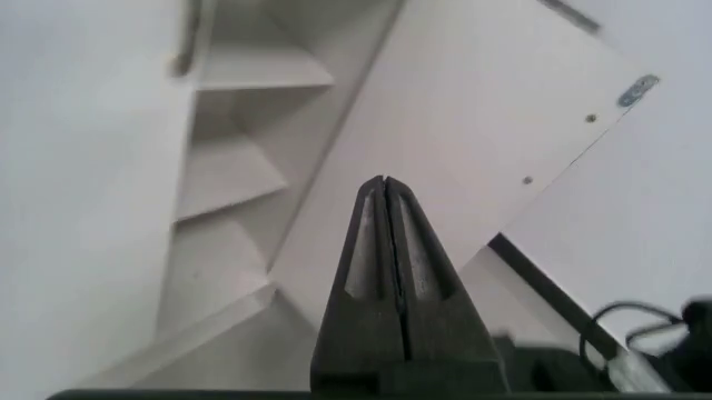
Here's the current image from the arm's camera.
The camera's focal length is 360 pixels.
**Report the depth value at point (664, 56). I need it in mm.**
769

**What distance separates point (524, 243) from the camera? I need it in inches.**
43.1

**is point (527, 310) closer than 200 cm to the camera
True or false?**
true

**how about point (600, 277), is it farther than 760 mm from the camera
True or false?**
true

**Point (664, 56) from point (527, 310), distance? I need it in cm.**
71.8

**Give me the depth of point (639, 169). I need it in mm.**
874

